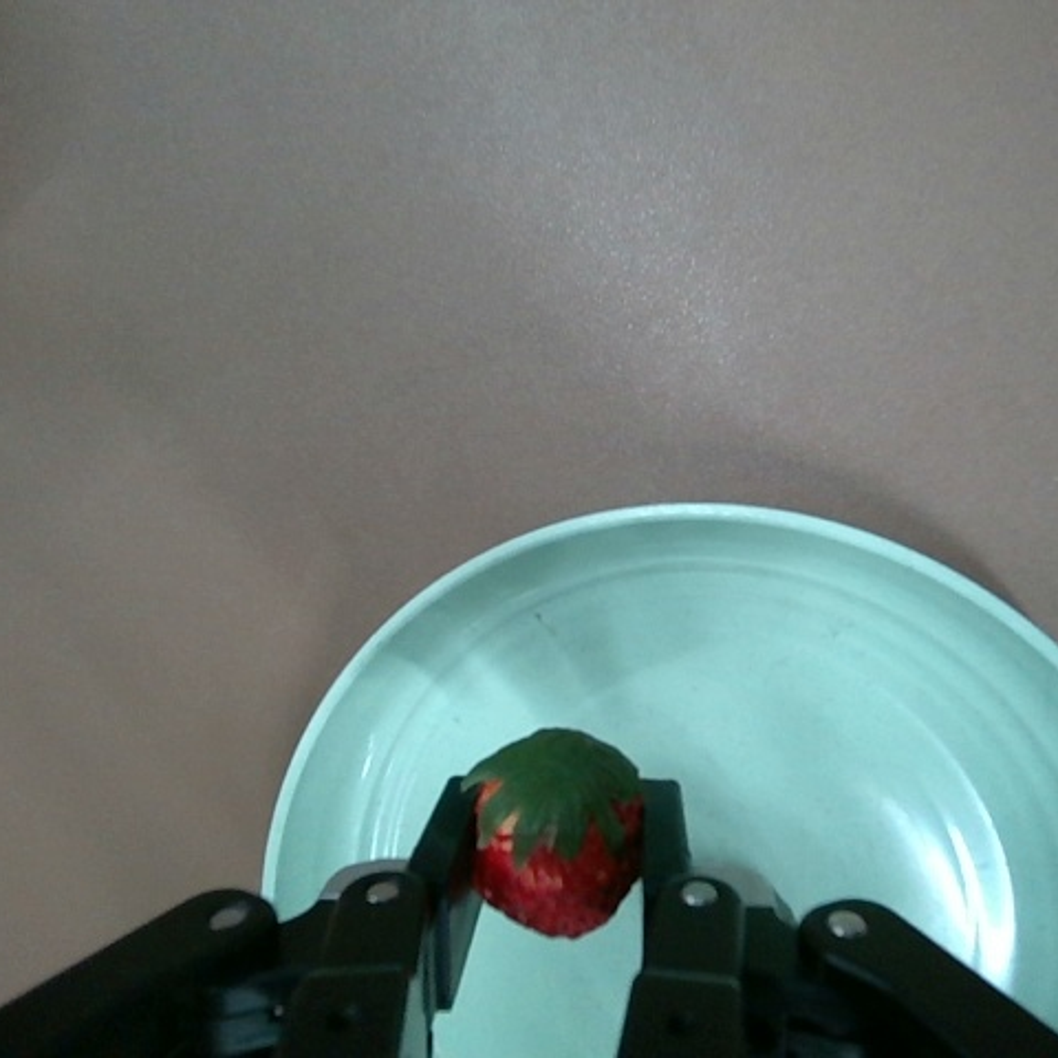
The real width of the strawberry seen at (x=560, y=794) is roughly 27 millimeters.
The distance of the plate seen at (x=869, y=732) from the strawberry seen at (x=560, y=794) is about 80 millimeters.
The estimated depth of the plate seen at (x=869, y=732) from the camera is 187 millimeters.
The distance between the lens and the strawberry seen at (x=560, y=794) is 140 millimeters.
